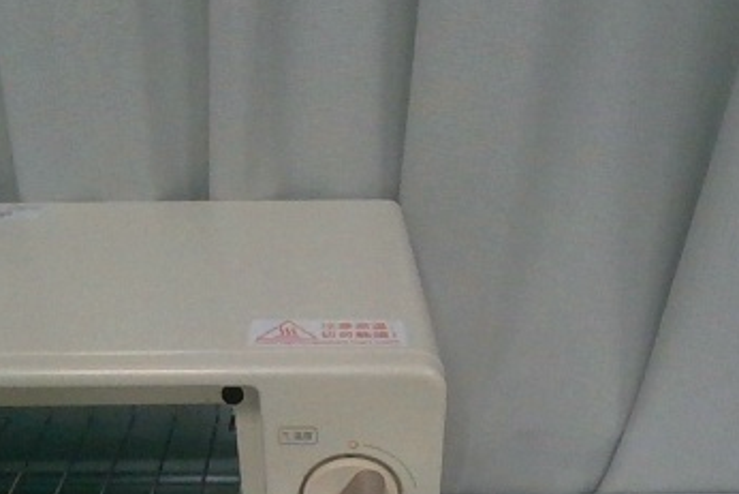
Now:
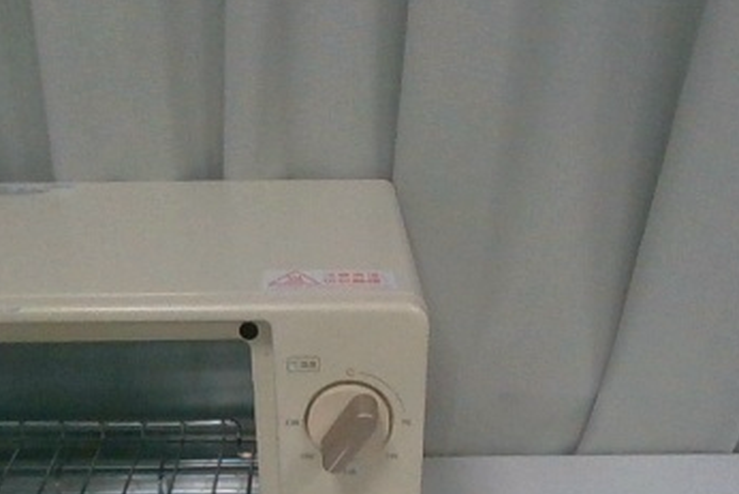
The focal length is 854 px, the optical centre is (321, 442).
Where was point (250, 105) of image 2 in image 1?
[238, 114]
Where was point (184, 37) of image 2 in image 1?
[168, 43]
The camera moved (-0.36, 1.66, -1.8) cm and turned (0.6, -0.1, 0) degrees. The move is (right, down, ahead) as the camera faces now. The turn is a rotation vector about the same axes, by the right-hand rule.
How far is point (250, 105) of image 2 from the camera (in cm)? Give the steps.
Match in image 1: (238, 114)
Lens distortion: small
With the camera's turn undone = (238, 114) rotated by (-0.6, 0.1, 0) degrees = (240, 124)
Shift in y = 124 - 105 = 19 px
Pixels from centre = 124 - 442 = -318 px
Depth = (focal length · move down - pixels from centre · move ahead) / shift = (854 · 1.66 - (-318) · (-1.8)) / 19 = (1417.64 - 572.4) / 19 = 845.24 / 19 = 44.5 cm
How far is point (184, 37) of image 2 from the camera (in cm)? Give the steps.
Match in image 1: (168, 43)
Lens distortion: small
With the camera's turn undone = (168, 43) rotated by (-0.6, 0.1, 0) degrees = (170, 54)
Shift in y = 54 - 37 = 17 px
Pixels from centre = 54 - 442 = -388 px
Depth = (focal length · move down - pixels from centre · move ahead) / shift = (854 · 1.66 - (-388) · (-1.8)) / 17 = (1417.64 - 698.4) / 17 = 719.24 / 17 = 42.3 cm
